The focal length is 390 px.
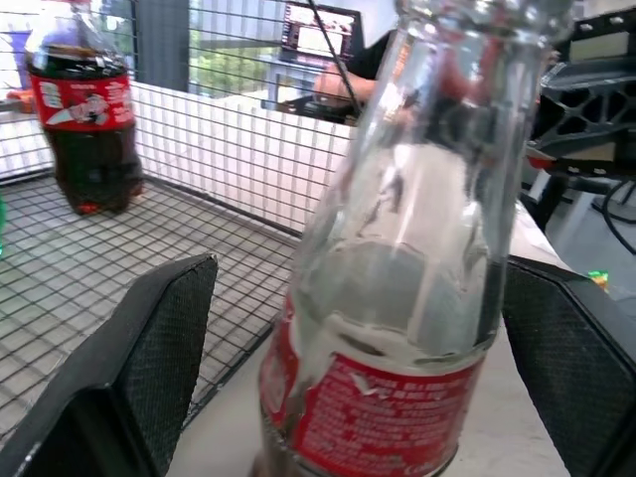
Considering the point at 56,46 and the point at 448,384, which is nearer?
the point at 448,384

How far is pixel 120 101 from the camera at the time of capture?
0.903ft

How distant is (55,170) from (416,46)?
31.0cm

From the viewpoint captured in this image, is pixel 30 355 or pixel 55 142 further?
pixel 55 142

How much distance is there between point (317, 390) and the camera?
3.04 inches

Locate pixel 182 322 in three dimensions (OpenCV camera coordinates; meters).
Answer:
(-0.026, 0.016, 0.076)

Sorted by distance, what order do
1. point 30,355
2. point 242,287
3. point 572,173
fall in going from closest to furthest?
1. point 572,173
2. point 30,355
3. point 242,287

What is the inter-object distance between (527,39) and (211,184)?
13.40 inches

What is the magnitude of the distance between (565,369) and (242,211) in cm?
30.7

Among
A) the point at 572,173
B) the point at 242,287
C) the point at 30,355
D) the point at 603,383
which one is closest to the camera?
the point at 603,383

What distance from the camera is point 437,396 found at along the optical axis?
77mm

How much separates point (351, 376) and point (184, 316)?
35 millimetres

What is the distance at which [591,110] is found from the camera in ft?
0.41

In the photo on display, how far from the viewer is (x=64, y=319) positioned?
0.713 feet

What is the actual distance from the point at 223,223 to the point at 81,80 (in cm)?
14.1

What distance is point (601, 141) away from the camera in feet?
0.42

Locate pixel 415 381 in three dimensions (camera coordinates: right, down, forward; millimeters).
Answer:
(18, 27, 73)

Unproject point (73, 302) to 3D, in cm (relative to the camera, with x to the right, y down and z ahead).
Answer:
(-14.4, 3.8, 23.0)

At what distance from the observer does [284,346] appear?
8.3 cm

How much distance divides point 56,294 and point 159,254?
7.1 cm

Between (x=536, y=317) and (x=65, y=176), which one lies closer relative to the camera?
(x=536, y=317)

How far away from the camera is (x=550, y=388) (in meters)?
0.07

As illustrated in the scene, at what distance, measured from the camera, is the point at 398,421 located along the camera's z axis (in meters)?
0.08
